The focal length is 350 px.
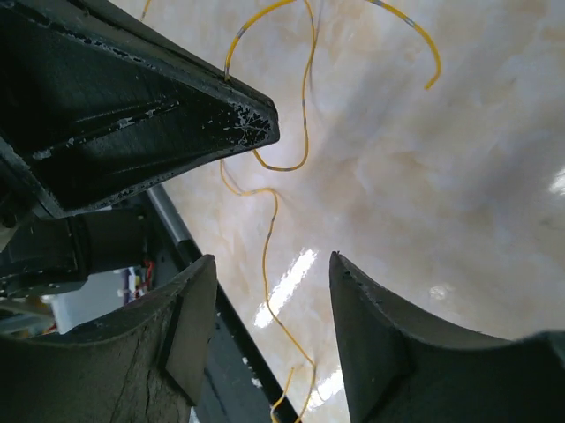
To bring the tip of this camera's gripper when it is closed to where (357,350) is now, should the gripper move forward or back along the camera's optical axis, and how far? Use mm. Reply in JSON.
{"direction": "back", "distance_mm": 53}

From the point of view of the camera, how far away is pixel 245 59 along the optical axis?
23.7 centimetres

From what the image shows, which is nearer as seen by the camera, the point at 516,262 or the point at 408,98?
the point at 516,262

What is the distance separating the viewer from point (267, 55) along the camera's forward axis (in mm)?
223

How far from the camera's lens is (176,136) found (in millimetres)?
118

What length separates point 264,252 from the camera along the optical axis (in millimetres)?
245

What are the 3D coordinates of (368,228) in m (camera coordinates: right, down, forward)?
(0.045, 0.007, 0.182)

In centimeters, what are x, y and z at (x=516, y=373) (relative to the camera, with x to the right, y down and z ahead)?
(2.6, 1.8, 3.9)

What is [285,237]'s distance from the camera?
0.748 ft

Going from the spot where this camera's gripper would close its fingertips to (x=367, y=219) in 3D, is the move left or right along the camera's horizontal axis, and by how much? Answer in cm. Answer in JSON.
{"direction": "right", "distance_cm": 4.9}

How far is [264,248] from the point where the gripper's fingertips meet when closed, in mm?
96

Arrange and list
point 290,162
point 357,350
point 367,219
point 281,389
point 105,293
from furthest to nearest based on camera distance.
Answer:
point 105,293
point 281,389
point 290,162
point 367,219
point 357,350

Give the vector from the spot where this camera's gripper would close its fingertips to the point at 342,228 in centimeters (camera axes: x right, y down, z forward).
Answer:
(3.8, -1.2, 4.5)

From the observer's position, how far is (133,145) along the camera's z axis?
4.64 inches

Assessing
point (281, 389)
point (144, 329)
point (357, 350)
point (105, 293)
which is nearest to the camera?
point (144, 329)

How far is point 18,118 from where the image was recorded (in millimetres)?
100

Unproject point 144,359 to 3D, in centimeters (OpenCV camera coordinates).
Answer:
(-2.6, 2.7, 6.5)

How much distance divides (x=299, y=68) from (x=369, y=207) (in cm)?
9.3

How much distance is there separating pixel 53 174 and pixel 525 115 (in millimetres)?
168

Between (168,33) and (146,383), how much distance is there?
0.320m

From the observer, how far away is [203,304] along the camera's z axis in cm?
11.6

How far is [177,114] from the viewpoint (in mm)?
113

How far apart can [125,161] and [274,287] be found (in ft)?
0.486

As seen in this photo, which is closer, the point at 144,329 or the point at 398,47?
the point at 144,329

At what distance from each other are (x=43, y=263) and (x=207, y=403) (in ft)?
0.607

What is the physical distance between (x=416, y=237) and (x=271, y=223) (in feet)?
0.333

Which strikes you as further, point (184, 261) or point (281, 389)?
point (184, 261)
